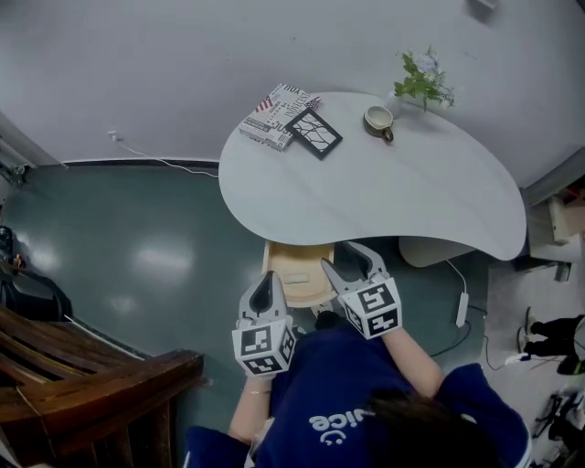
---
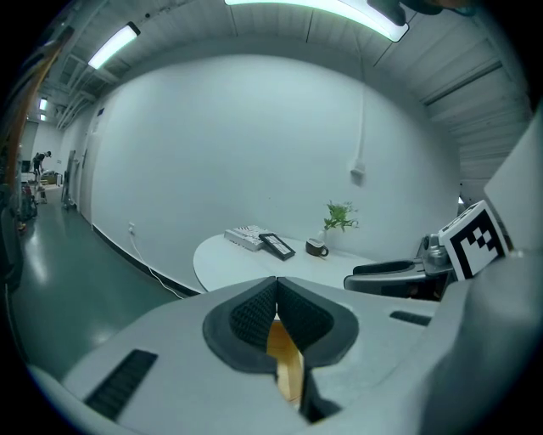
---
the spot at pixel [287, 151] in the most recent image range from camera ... 29.7 in.
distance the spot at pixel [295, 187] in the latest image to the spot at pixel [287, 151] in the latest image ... 9.2 in.
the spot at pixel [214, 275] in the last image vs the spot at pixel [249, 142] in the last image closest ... The spot at pixel [214, 275] in the last image.
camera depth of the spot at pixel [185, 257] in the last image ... 33.6 in.
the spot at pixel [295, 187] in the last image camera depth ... 30.7 in.
